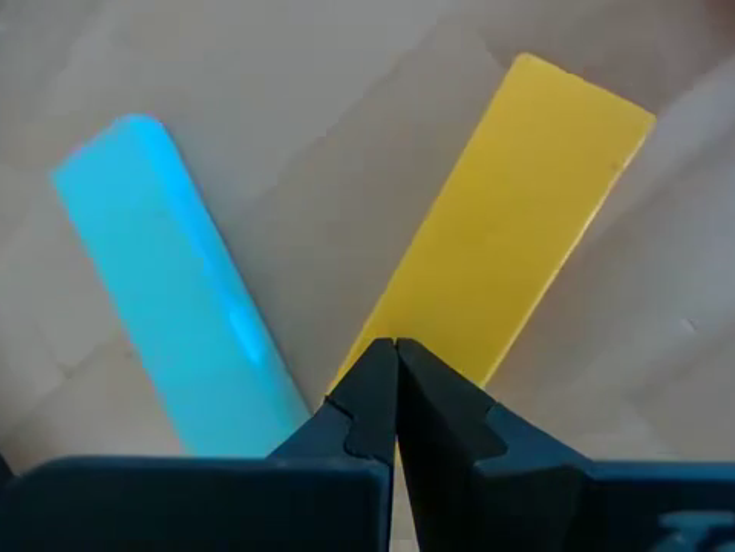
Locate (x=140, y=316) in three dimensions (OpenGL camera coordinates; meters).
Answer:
(-0.063, -0.011, -0.134)

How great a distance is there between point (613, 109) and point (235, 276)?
0.10 metres

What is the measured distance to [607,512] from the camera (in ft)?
0.12

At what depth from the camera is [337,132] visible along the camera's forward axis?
126 millimetres

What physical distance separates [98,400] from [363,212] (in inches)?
3.85

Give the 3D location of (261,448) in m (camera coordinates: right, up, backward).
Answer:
(-0.029, -0.046, -0.132)

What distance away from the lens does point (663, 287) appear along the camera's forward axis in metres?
0.12

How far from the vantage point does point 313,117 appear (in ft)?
0.41

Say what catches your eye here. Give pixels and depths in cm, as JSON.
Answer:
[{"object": "yellow bar", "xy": [522, 230], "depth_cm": 10.7}, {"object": "pale teal bar", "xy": [178, 308], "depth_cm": 13.2}]

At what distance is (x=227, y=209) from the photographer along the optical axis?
132 millimetres

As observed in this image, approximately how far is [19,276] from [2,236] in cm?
1.3

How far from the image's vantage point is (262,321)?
0.438 feet

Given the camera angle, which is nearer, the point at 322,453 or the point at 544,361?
the point at 322,453

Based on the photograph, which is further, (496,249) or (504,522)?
(496,249)

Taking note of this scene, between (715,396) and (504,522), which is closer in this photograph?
(504,522)

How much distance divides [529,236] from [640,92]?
0.04 metres

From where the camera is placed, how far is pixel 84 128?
5.40 inches

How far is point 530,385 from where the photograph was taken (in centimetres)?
12.4
